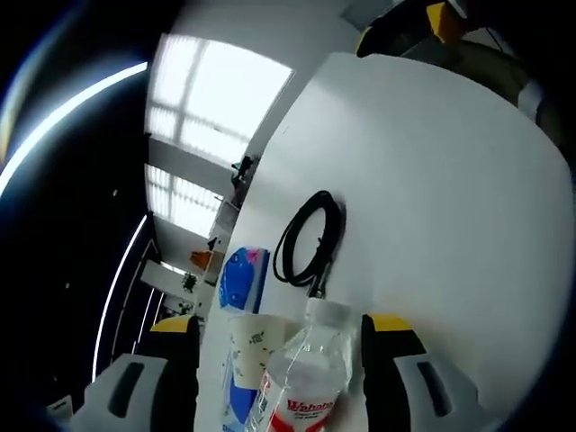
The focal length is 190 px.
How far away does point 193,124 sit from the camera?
233.4 centimetres

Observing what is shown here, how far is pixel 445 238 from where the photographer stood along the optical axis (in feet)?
0.31

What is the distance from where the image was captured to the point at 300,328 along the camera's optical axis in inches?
7.89

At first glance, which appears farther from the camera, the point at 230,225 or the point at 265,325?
the point at 230,225

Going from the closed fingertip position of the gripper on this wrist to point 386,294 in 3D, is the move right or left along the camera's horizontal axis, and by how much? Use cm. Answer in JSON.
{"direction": "right", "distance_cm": 8.0}

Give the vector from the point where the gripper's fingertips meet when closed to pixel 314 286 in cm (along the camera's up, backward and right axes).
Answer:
(-1.2, -7.2, 3.4)

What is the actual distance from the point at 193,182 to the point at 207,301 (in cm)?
228.9

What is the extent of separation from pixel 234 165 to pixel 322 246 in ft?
8.21

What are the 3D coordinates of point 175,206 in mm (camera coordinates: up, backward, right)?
(530, -4160, -2692)

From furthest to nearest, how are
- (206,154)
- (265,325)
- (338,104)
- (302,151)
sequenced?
1. (206,154)
2. (302,151)
3. (338,104)
4. (265,325)

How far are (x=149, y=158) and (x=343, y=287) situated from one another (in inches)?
164.12

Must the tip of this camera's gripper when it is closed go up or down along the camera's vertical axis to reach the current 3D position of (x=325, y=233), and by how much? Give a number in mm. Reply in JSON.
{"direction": "up", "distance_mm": 44}

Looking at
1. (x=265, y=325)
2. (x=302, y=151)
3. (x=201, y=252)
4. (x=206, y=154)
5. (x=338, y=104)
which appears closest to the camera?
(x=265, y=325)

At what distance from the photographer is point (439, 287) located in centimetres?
8.6

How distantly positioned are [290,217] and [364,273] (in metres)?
0.24

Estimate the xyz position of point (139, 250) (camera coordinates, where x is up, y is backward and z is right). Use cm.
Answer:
(-65.1, -431.0, -416.9)

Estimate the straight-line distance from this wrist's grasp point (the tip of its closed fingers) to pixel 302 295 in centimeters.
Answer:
11.0

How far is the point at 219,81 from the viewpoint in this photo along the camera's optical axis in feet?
5.73

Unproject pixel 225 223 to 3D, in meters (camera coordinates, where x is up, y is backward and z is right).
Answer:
(0.067, -2.854, -0.917)

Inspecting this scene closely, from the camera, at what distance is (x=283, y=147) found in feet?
2.67

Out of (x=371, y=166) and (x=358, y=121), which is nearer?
(x=371, y=166)

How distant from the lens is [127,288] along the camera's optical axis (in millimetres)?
3611

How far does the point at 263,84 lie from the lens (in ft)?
5.78

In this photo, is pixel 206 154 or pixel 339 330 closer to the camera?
pixel 339 330

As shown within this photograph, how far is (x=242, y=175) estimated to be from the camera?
8.107ft

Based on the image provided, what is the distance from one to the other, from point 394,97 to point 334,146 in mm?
150

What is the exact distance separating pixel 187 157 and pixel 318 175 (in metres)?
3.30
